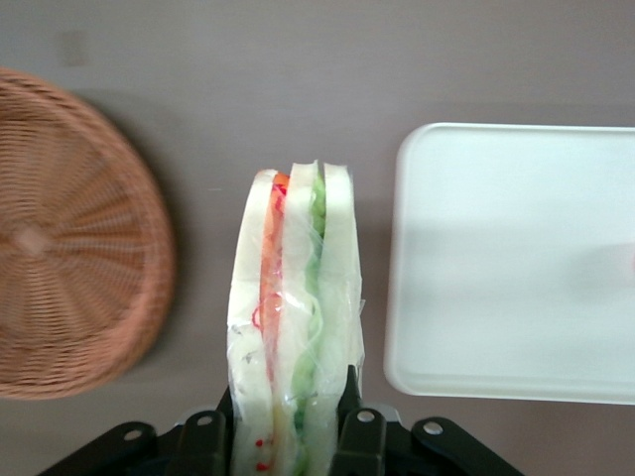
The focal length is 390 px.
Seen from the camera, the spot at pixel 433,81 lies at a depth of 0.334 m.
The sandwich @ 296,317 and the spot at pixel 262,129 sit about 0.249 m from each other.
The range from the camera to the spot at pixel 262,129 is 0.350 m.
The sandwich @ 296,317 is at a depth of 0.143 m.
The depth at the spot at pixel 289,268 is 0.153 m.
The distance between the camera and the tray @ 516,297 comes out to 0.367 m.
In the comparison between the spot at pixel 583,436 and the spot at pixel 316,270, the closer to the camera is the spot at pixel 316,270.
